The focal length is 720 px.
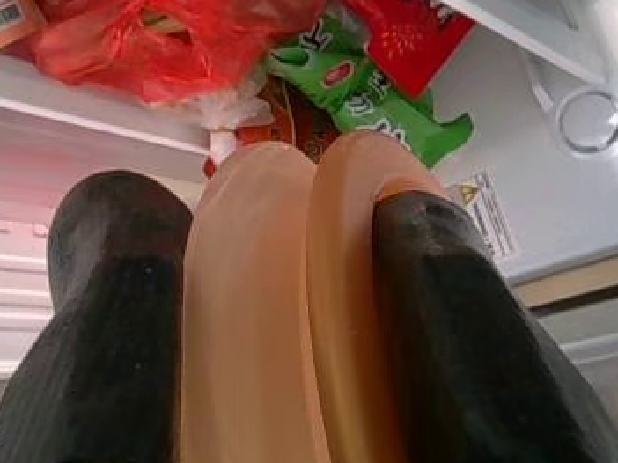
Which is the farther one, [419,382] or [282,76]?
[282,76]

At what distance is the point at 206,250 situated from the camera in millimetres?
84

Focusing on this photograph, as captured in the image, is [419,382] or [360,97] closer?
[419,382]

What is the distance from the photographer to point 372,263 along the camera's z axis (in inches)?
3.26

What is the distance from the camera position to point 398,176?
0.106m

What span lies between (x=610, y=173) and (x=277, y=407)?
0.530 meters

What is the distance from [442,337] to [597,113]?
0.532 m

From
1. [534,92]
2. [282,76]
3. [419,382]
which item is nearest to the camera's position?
[419,382]

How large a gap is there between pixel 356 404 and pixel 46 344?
1.15 inches

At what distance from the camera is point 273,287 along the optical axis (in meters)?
0.079

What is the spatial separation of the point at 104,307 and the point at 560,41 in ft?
1.626

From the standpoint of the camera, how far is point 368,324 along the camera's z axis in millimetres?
74

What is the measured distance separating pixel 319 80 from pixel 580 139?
0.678 feet

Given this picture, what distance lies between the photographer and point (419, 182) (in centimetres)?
11.1

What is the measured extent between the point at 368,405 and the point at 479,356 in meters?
0.011

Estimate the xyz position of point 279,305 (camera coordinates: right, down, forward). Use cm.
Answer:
(-0.3, 0.8, 7.7)

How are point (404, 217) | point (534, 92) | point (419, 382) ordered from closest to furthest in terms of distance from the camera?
point (419, 382), point (404, 217), point (534, 92)

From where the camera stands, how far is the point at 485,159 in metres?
0.606

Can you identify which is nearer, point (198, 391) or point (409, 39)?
point (198, 391)

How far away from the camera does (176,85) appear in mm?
458

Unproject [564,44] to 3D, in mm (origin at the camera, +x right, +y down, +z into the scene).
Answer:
(174, -129, 506)

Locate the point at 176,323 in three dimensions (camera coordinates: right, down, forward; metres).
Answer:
(-0.013, 0.009, 0.071)

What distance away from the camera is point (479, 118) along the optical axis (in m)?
0.608
